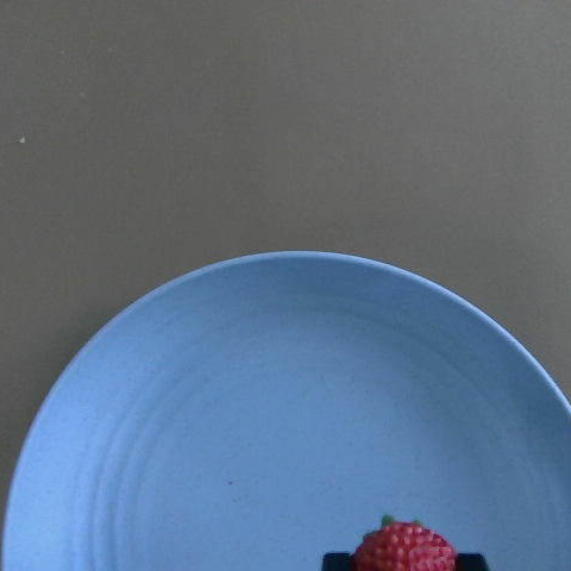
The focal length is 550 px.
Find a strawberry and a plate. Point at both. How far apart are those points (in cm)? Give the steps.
Strawberry: at (400, 546), depth ≈ 13.9 cm
Plate: at (278, 399), depth ≈ 22.5 cm
Offset across the image ≈ 4.7 cm
Depth offset = 22.5 − 13.9 = 8.6 cm
Distance = √(offset across the image² + depth offset²) = √(4.7² + 8.6²) = 9.8 cm
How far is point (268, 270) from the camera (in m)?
0.209
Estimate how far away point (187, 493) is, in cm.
22.5
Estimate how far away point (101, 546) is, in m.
0.219
